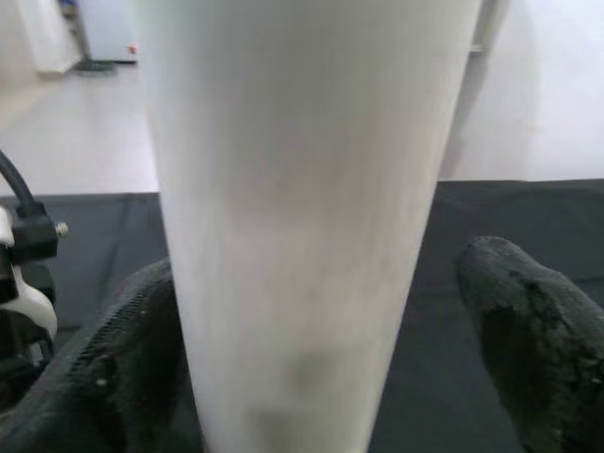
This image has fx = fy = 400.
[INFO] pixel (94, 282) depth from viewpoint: 32.6 cm
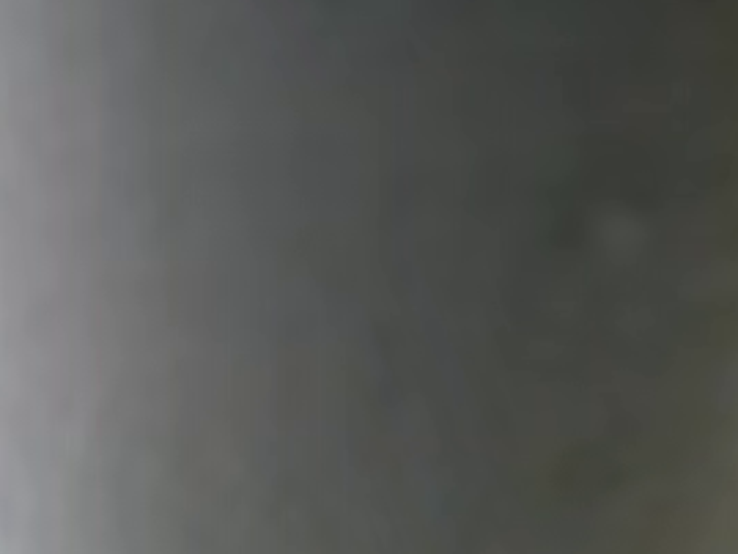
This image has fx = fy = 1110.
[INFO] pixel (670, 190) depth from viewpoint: 4.7 cm
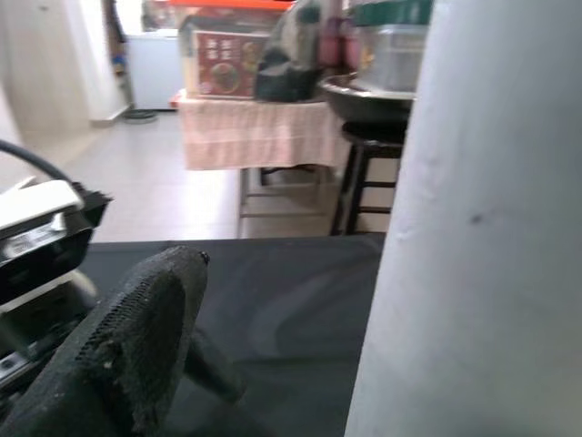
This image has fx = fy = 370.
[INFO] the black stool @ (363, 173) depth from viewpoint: 82.6 cm
